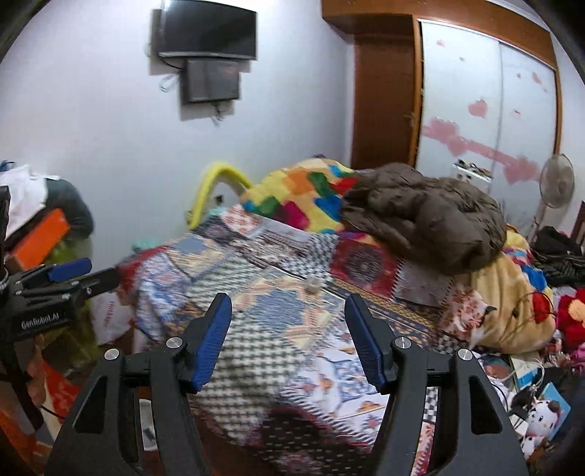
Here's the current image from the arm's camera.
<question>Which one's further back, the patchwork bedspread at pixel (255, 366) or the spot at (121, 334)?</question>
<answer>the spot at (121, 334)</answer>
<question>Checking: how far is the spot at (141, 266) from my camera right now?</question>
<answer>54.2 cm</answer>
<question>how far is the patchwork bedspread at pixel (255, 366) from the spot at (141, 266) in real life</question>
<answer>42.2 cm</answer>
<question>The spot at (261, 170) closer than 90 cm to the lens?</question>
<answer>no</answer>
